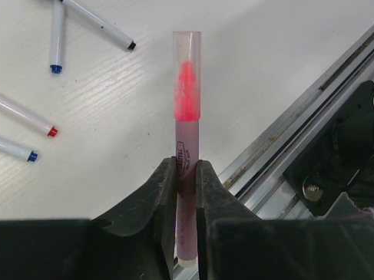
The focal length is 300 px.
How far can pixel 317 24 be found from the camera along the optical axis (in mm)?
383

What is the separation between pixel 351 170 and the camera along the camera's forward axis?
0.361 meters

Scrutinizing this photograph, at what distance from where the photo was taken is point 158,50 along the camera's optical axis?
0.982 feet

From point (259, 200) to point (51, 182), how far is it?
0.205 m

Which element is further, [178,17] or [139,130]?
[178,17]

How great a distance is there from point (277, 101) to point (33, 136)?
0.254 metres

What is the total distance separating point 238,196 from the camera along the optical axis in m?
0.320

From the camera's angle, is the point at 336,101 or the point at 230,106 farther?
the point at 336,101

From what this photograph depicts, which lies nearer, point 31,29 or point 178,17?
point 31,29

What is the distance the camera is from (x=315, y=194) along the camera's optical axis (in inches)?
13.41

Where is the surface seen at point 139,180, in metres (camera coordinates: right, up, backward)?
(-0.043, -0.037, -0.279)

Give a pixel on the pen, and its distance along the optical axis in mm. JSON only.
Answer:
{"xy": [186, 140], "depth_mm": 136}

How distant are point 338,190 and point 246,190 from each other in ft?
0.405

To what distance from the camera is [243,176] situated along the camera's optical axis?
0.324 m

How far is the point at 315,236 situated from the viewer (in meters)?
0.032

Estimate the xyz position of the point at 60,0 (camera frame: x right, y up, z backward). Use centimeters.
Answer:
(-11.0, 12.1, -26.2)

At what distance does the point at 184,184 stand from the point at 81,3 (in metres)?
0.225

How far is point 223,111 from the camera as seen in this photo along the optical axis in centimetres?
31.9
